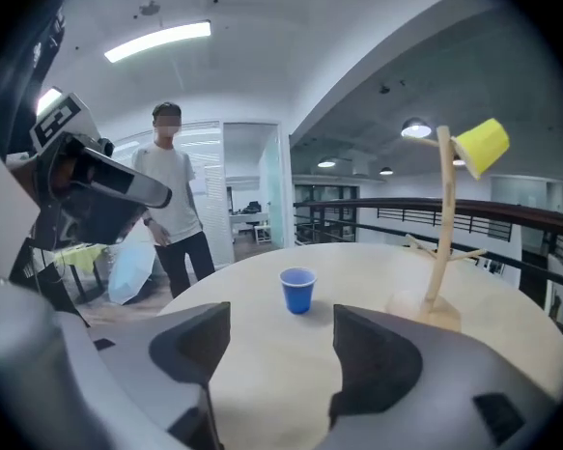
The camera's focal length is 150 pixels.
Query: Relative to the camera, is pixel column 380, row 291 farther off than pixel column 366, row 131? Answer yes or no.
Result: No
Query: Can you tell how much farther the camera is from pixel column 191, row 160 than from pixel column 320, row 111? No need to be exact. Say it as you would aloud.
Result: Thirty-three centimetres
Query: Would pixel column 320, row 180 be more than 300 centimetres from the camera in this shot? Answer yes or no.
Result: Yes
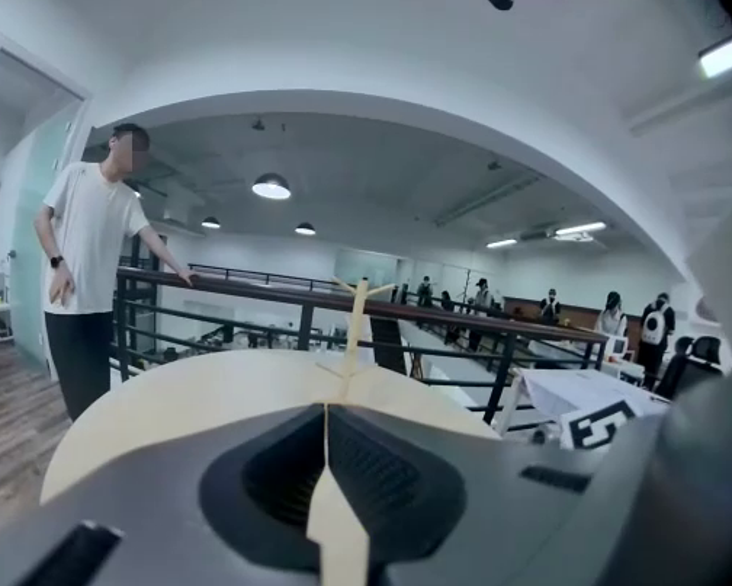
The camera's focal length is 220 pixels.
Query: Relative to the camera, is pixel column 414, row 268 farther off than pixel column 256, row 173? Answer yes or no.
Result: Yes
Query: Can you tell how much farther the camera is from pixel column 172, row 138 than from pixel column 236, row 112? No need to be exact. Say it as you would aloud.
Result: One hundred forty-six centimetres
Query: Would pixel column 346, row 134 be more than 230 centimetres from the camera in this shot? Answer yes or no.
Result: Yes
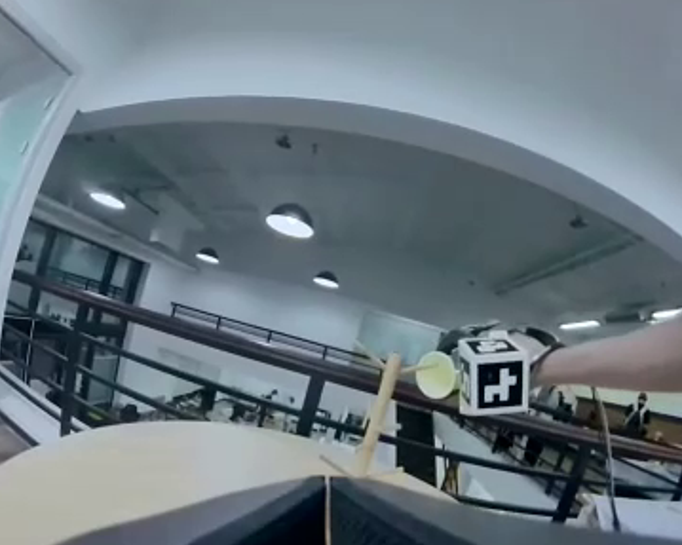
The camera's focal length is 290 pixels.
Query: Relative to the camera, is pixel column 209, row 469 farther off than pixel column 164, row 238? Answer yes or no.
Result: No
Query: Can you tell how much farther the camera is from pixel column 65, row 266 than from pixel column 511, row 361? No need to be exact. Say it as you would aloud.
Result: Four hundred thirteen centimetres
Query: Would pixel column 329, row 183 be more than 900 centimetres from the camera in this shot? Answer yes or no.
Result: No
